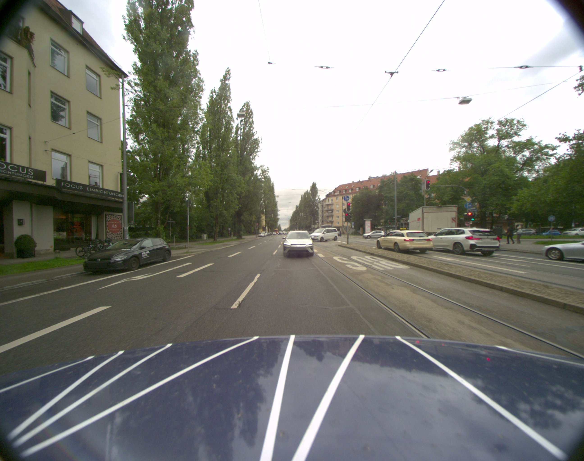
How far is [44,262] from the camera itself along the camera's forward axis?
452 inches

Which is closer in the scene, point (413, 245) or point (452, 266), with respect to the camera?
point (452, 266)

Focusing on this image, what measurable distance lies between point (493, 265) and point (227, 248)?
20037mm

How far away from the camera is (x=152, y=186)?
15432 millimetres

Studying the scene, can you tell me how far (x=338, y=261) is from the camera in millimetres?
10507

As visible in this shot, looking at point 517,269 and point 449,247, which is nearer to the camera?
point 517,269

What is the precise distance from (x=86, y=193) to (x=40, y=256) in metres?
5.39

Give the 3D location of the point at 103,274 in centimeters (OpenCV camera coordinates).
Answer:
(-839, 186, 908)

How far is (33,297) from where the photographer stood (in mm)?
5903

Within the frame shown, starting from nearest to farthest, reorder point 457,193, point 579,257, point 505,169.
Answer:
1. point 579,257
2. point 505,169
3. point 457,193

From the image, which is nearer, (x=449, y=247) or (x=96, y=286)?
(x=96, y=286)

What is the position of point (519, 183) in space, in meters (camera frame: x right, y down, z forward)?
(44.11, -9.69, 40.02)

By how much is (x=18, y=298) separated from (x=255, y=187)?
34634 millimetres

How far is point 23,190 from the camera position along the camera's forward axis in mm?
11927

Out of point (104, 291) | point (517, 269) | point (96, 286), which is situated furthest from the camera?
point (517, 269)

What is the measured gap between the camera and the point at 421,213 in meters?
19.7

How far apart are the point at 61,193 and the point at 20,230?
3.42 meters

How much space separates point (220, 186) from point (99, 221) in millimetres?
12973

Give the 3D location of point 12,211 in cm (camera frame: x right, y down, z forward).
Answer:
(-1692, -131, 1236)

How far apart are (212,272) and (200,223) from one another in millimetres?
33359

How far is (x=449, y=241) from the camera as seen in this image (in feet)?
41.4

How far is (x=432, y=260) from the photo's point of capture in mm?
10537

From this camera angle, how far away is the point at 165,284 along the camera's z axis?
6892 mm
